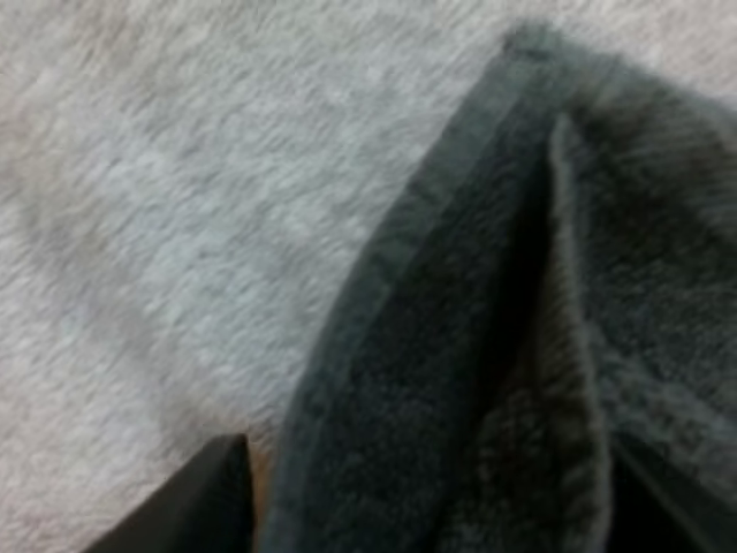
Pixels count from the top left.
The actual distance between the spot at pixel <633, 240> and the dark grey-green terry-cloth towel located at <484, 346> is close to 3.5 cm.
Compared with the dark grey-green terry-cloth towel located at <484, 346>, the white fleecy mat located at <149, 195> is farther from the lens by 2.6 cm.
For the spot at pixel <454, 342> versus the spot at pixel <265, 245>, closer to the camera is the spot at pixel <454, 342>.
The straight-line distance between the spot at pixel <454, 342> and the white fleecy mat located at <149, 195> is 7.2 cm.
